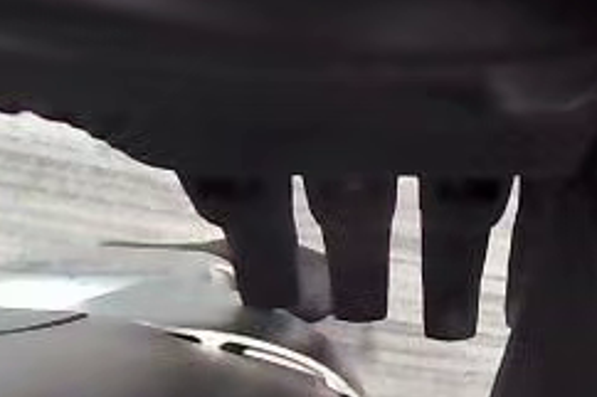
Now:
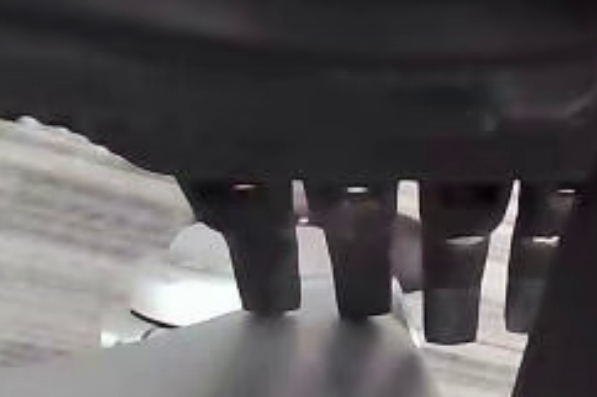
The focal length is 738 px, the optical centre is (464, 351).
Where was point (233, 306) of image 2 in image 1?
moved
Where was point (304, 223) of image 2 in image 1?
on the gripper
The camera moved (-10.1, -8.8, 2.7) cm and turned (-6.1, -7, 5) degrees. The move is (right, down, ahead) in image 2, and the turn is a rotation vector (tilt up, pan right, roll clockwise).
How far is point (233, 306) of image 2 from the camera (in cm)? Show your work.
Match in image 1: it moved, so can't triangulate
Depth by eye ≈ 4.5 cm
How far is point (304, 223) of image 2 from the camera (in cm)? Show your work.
Match in image 1: it moves with the camera, so can't triangulate
Depth by eye ≈ 5.6 cm
